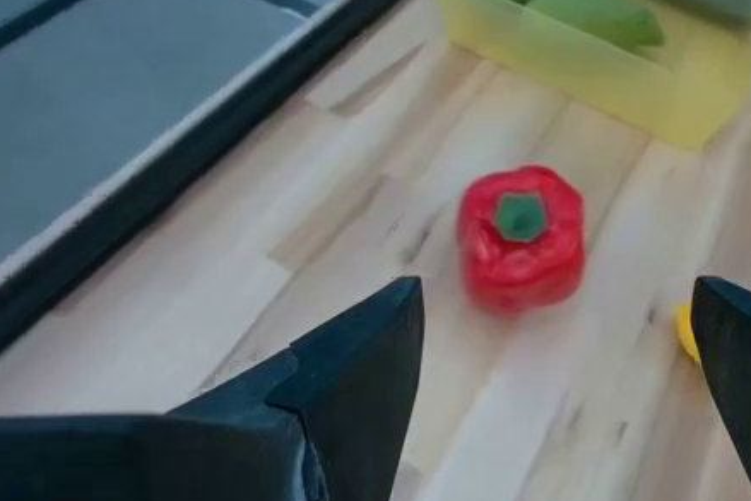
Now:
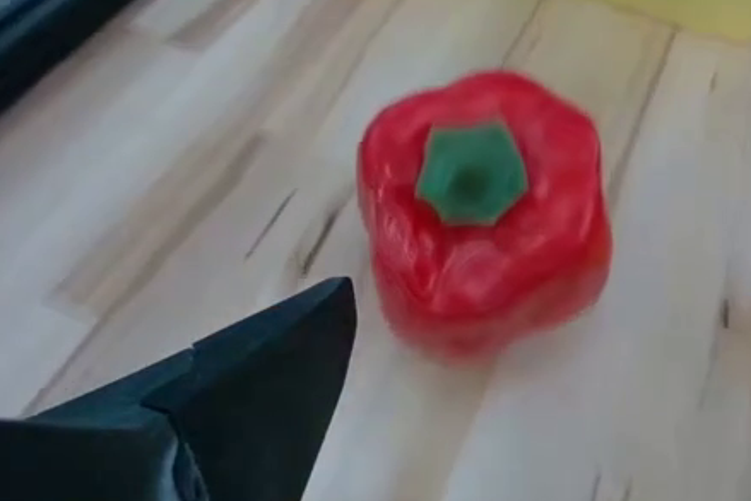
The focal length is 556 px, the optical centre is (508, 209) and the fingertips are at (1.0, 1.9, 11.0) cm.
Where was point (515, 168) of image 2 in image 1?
[542, 216]
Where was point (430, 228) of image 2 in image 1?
[497, 240]
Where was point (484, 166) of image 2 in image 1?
[527, 214]
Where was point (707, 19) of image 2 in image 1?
[668, 132]
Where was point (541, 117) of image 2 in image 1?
[557, 193]
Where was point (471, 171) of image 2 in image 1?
[521, 216]
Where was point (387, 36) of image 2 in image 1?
[465, 120]
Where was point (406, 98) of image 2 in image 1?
[490, 174]
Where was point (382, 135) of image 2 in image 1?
[476, 192]
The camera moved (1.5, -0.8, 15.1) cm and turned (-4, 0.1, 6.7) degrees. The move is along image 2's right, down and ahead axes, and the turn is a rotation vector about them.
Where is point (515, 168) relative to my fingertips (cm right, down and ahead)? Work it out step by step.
Match in image 1: (542, 216)
Lens distortion: small
With the camera's turn undone = (542, 216) rotated by (4, -0.1, -6.7) degrees = (539, 173)
Disparity in x = 539 - 515 = 24 px
Pixels from centre = 539 - 508 = 31 px
Depth = (focal length * move right - pixels from centre * move ahead) / disparity = (556 * 1.5 - 31 * 15.1) / 24 = (834 - 468.1) / 24 = 365.9 / 24 = 15.2 cm
Right of the camera = (x - centre x) * depth / focal length = (515 - 508) * 15.2 / 556 = 0.2 cm
Down from the camera = (y - centre y) * depth / focal length = (168 - 209) * 15.2 / 556 = -1.1 cm
Offset = (right, down, depth) - fingertips = (0.2, -1.1, 15.2) - (1.0, 1.9, 11.0) = (-0.8, -3.0, 4.2) cm
Between the fingers? no
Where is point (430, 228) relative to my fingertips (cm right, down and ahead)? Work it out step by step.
Match in image 1: (497, 240)
Lens distortion: small
With the camera's turn undone = (497, 240) rotated by (4, -0.1, -6.7) degrees = (497, 202)
Disparity in x = 497 - 430 = 67 px
Pixels from centre = 497 - 508 = -11 px
Depth = (focal length * move right - pixels from centre * move ahead) / disparity = (556 * 1.5 - (-11) * 15.1) / 67 = (834 - (-166.1)) / 67 = 1000.1 / 67 = 14.9 cm
Right of the camera = (x - centre x) * depth / focal length = (430 - 508) * 14.9 / 556 = -2.1 cm
Down from the camera = (y - centre y) * depth / focal length = (228 - 209) * 14.9 / 556 = 0.5 cm
Offset = (right, down, depth) - fingertips = (-2.1, 0.5, 14.9) - (1.0, 1.9, 11.0) = (-3.1, -1.4, 3.9) cm
Between the fingers? no
